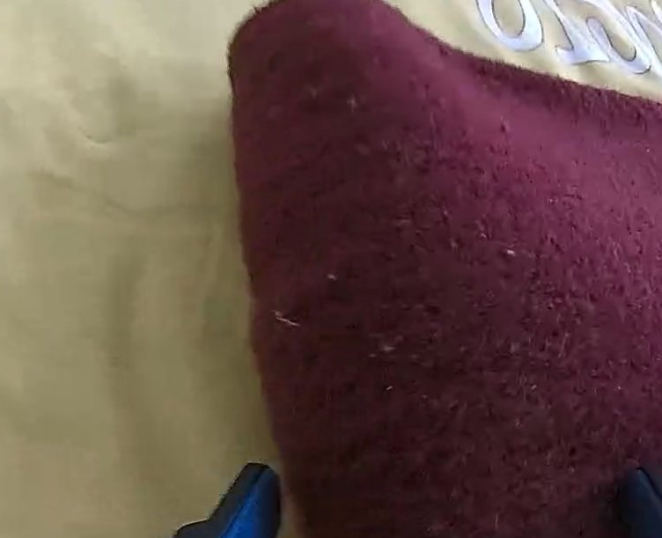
### depth from camera for the yellow bedsheet at pixel (x=49, y=279)
In cm, please. Format: JSON
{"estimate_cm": 15.4}

### Estimate how far from the lens the surface at (x=369, y=534) is. In cm, please. Format: JSON
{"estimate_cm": 10.9}

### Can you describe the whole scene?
A fuzzy, dark red piece of fabric with bits of pale lint lies on a yellowish cloth. White lettering or a looping design shows on the cloth at the top right. Dark, partly blue gripper tips poke in at the bottom of the view.

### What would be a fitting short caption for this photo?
Maroon fabric on yellow cloth

### How far does the surface at (x=95, y=33) lie from the point of view of this shot (cm)? Format: JSON
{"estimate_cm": 21.6}

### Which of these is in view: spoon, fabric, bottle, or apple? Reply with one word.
Fabric

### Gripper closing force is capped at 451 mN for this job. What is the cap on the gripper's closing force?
451 mN

